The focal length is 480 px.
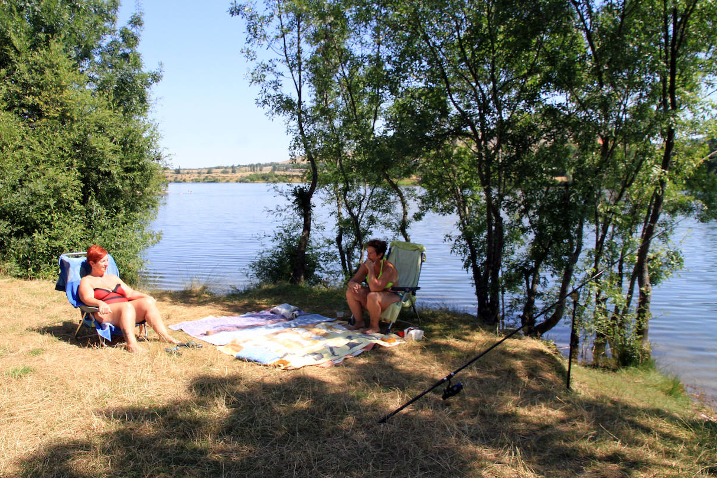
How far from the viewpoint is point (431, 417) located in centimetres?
316

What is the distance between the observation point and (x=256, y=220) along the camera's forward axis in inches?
1015

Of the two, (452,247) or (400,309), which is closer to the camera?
(400,309)

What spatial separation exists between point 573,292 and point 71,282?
430 cm

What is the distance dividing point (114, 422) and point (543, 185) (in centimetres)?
477

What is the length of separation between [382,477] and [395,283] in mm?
2768

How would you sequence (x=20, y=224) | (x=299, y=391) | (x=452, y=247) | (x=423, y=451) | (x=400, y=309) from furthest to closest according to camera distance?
(x=20, y=224) → (x=452, y=247) → (x=400, y=309) → (x=299, y=391) → (x=423, y=451)

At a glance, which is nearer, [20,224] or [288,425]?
[288,425]

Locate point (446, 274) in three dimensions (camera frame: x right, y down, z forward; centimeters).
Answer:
(226, 91, 1248)

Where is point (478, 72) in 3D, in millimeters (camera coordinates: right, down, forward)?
(1478, -2049, 5962)

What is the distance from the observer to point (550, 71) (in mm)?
5478

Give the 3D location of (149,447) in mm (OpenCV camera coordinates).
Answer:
(-1144, 1138, 2615)

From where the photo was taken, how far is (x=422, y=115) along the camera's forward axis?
605 cm

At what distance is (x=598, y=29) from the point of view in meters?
5.47

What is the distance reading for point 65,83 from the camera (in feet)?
30.1

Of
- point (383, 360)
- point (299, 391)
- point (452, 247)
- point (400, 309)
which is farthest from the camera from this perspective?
point (452, 247)

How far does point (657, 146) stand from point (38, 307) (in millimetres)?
7246

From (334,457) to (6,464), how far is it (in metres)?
1.66

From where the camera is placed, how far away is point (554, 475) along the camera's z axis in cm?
257

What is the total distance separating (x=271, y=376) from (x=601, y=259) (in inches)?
168

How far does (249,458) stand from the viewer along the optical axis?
2609mm

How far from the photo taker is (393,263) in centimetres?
582

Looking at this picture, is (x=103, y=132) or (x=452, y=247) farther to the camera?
(x=103, y=132)
